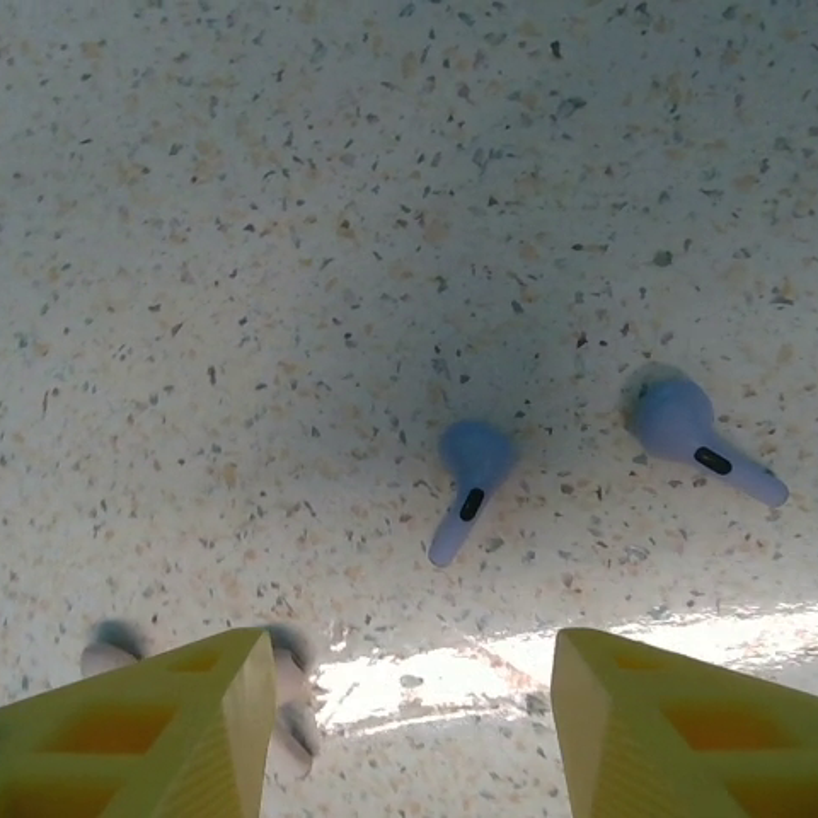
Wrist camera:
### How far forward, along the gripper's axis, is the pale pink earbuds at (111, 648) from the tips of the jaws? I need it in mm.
56

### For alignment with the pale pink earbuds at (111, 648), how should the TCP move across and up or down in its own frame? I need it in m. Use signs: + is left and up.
[0.076, -0.055]

